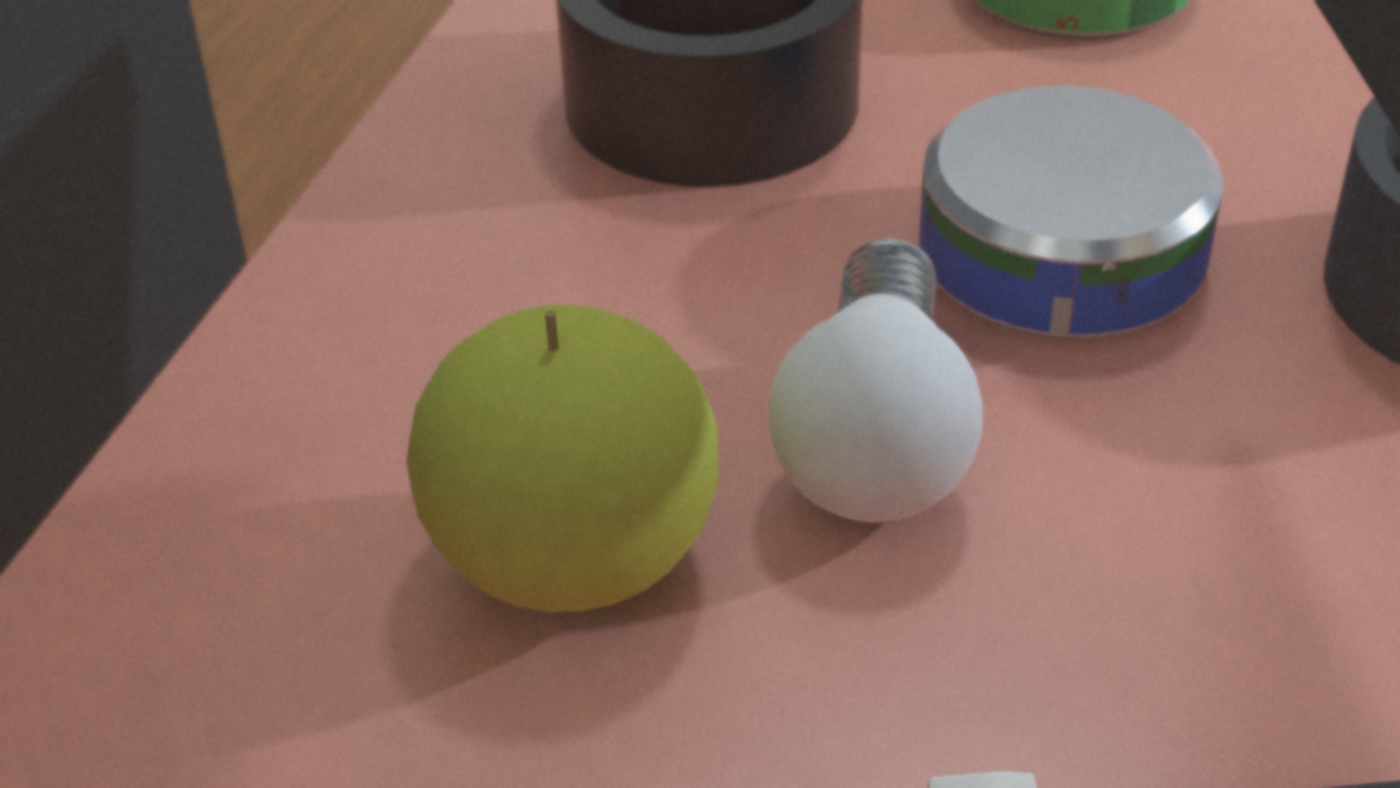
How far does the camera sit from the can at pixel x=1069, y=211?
21.6 in
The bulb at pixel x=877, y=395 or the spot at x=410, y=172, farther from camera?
The spot at x=410, y=172
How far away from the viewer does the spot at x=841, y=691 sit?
18.4 in
